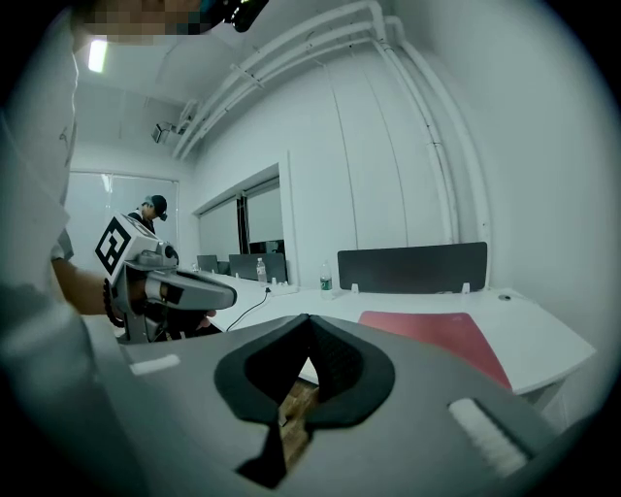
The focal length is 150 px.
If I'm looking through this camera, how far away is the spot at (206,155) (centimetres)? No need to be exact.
The spot at (206,155) sits about 187 cm away.

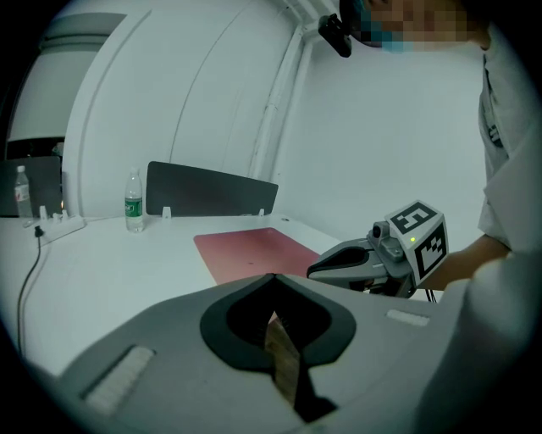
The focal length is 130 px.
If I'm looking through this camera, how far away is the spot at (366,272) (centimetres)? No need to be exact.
The spot at (366,272) sits about 13 cm away.

